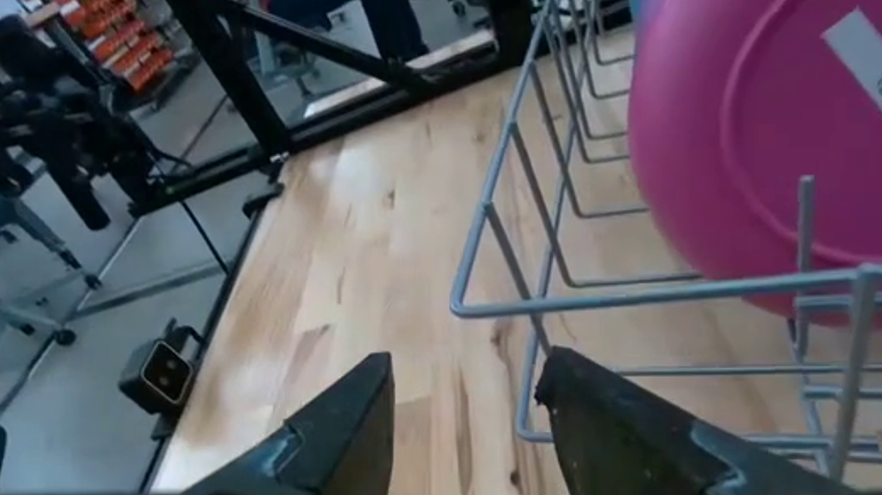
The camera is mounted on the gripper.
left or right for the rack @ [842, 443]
Right, judging by the image.
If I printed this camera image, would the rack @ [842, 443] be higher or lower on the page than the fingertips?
The rack @ [842, 443] is lower in the camera image.
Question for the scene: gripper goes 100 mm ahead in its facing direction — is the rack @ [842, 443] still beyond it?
no
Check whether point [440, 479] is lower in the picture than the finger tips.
Yes.
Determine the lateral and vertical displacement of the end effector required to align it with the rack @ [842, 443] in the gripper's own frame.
It's 116 mm right and 45 mm down in the gripper's frame.
